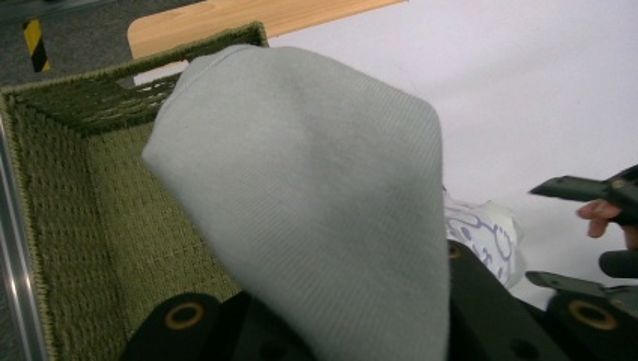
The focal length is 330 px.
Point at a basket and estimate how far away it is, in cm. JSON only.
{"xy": [91, 196], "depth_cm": 39.8}
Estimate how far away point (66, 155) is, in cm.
37.4
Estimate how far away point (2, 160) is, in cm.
98.1
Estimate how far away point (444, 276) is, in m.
0.064
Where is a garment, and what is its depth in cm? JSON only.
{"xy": [324, 226], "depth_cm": 6.2}
